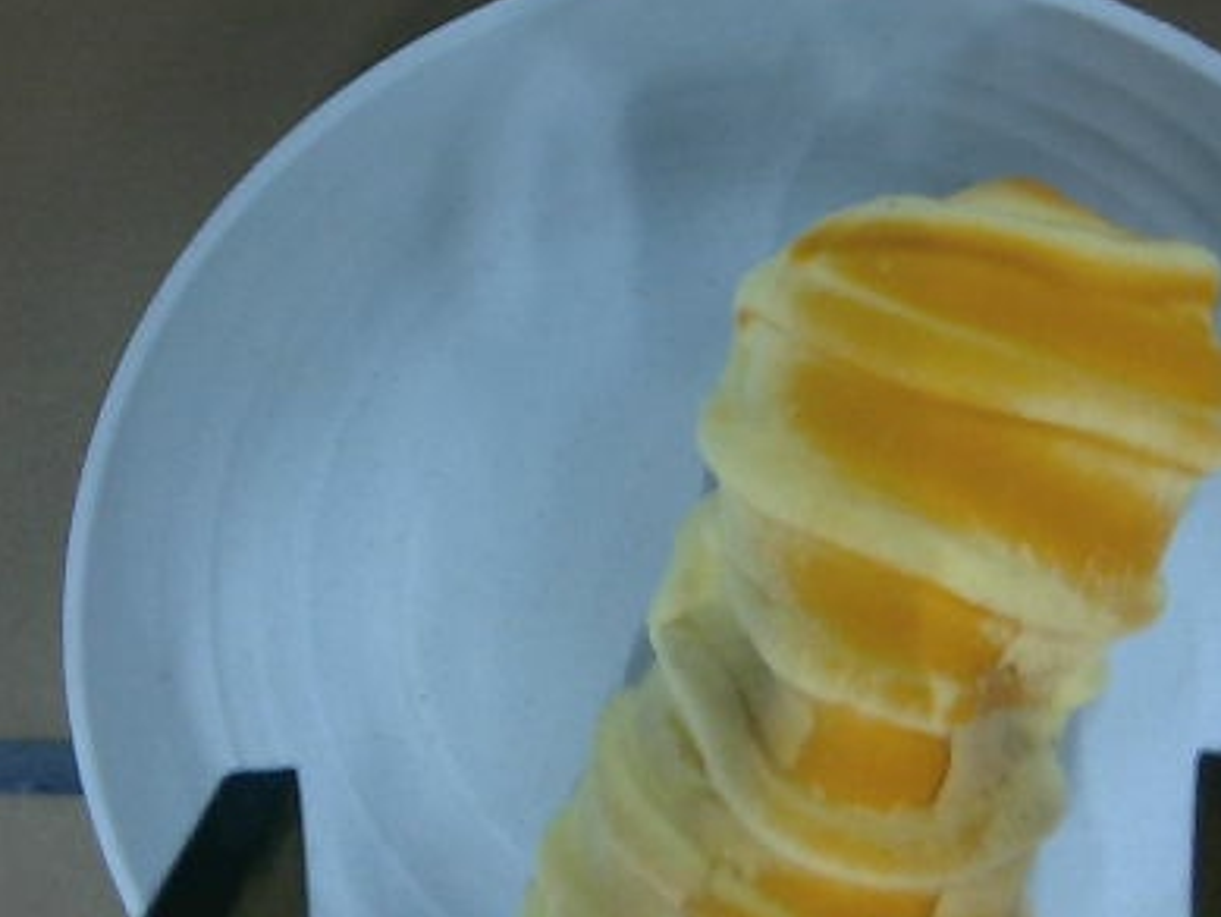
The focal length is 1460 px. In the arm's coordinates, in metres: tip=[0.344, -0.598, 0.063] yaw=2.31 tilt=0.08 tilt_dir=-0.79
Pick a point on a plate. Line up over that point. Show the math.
Plate: at (378, 519)
Where the gripper would land: (740, 784)
Error right in the image: about -0.055 m
Error up in the image: about 0.016 m
Image right, in the arm's axes = (cos(yaw), sin(yaw)) = (cos(2.31), sin(2.31)) = (-0.674, 0.739)
Image up, in the arm's axes = (-sin(yaw), cos(yaw)) = (-0.739, -0.674)
Move = error right * image right + error up * image up = -0.055 * (-0.674, 0.739) + 0.016 * (-0.739, -0.674) = (0.025, -0.051) m
Goal = tip + move = (0.344, -0.598) + (0.025, -0.051) = (0.369, -0.649) m
Length of the move = sqrt(0.025^2 + (-0.051)^2) = 0.057 m
Already lined up (within 0.02 m)? 0.057 >= 0.02, so no
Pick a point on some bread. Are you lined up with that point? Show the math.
Bread: at (940, 519)
Where the gripper would land: (740, 784)
Error right in the image: about 0.022 m
Error up in the image: about 0.030 m
Image right, in the arm's axes = (cos(yaw), sin(yaw)) = (cos(2.31), sin(2.31)) = (-0.674, 0.739)
Image up, in the arm's axes = (-sin(yaw), cos(yaw)) = (-0.739, -0.674)
Move = error right * image right + error up * image up = 0.022 * (-0.674, 0.739) + 0.030 * (-0.739, -0.674) = (-0.037, -0.004) m
Goal = tip + move = (0.344, -0.598) + (-0.037, -0.004) = (0.307, -0.602) m
Length of the move = sqrt((-0.037)^2 + (-0.004)^2) = 0.037 m
Lined up (within 0.02 m)? 0.037 >= 0.02, so no
